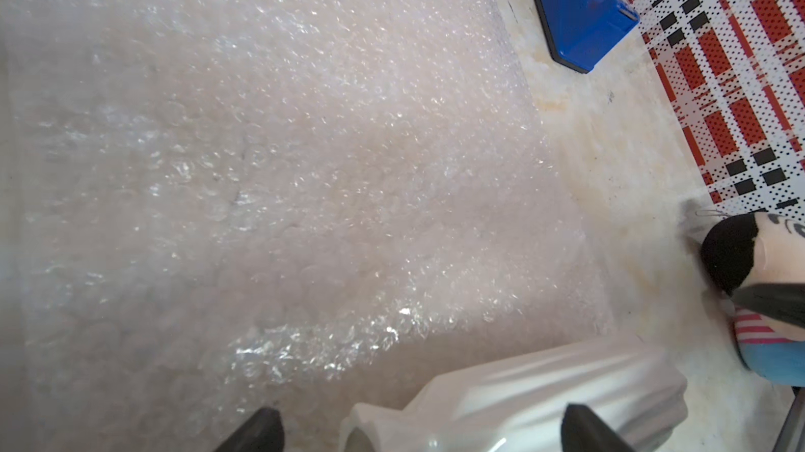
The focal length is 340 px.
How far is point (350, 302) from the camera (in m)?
0.159
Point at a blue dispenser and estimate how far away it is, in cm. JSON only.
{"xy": [587, 18], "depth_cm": 32.4}
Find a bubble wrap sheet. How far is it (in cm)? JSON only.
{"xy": [301, 228], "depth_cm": 15.7}
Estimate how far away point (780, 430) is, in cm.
39.4
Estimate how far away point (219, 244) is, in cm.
13.7
